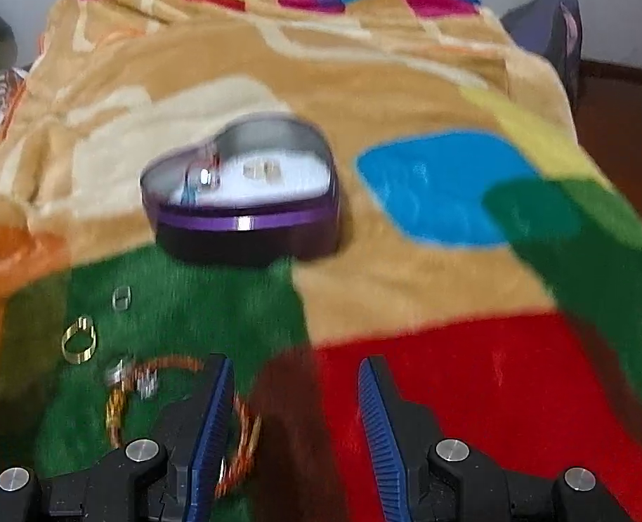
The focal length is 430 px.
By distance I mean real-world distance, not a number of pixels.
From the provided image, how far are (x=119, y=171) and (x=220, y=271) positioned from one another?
13.9cm

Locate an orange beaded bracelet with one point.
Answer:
[124, 402]

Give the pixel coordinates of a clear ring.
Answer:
(122, 299)

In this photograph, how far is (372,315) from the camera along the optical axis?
0.554 ft

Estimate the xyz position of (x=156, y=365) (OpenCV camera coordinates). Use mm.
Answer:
(-67, 43, 164)

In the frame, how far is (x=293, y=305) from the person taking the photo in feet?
0.59

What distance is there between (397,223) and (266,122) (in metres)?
0.10

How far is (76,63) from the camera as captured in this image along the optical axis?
513 mm

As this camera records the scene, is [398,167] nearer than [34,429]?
No

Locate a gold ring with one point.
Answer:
(80, 339)

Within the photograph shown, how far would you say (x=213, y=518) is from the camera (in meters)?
0.12

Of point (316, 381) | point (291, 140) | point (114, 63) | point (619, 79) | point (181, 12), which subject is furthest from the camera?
point (619, 79)

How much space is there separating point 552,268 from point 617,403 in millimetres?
70

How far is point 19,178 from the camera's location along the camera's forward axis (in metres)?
0.27

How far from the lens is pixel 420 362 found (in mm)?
152

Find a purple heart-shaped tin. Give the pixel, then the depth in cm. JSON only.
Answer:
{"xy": [245, 221], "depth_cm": 18.1}

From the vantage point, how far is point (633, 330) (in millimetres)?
159

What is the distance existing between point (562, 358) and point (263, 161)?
0.17 meters

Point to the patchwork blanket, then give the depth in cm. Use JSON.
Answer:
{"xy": [444, 253], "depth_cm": 19.0}

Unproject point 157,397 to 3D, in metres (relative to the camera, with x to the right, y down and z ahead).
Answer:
(-0.063, 0.053, 0.155)

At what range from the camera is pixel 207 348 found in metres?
0.17

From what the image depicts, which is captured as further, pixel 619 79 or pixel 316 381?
pixel 619 79
